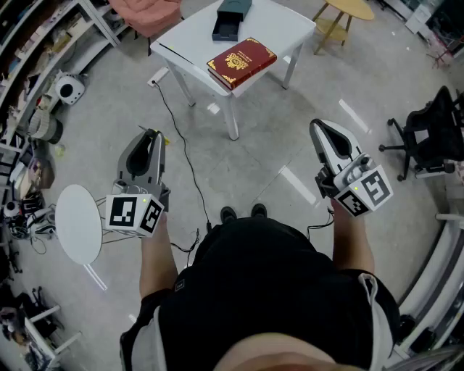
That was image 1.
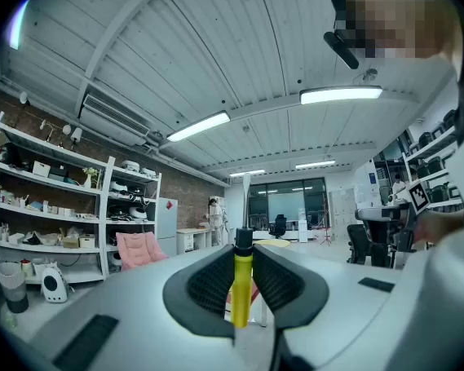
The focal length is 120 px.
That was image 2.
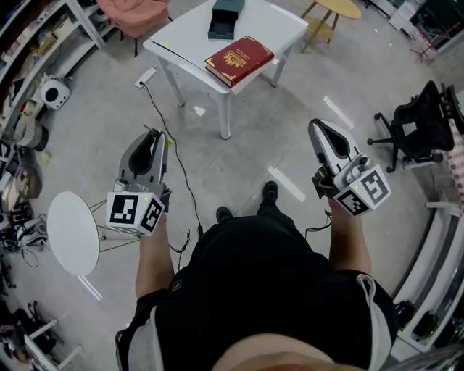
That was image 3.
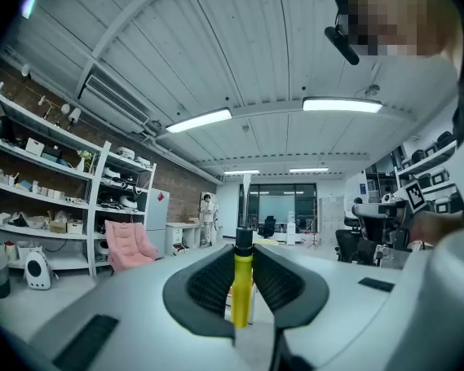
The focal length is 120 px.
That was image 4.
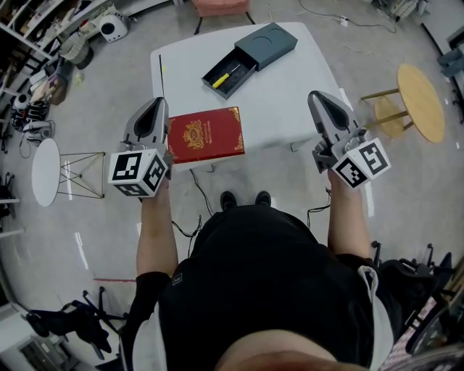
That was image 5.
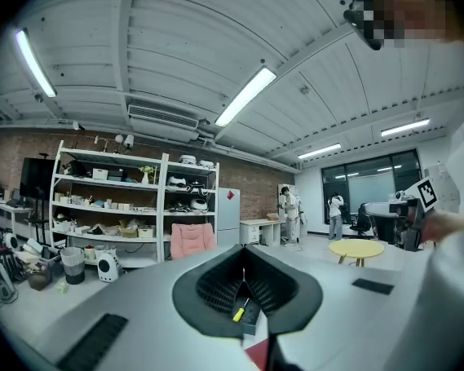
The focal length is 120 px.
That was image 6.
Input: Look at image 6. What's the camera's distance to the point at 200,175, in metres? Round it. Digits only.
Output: 2.8
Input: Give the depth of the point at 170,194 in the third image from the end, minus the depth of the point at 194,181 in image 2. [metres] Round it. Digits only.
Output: -0.8
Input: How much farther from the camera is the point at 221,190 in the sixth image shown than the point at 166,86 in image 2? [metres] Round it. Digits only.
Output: 1.1
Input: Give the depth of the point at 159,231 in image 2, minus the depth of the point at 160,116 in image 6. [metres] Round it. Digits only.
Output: 0.4
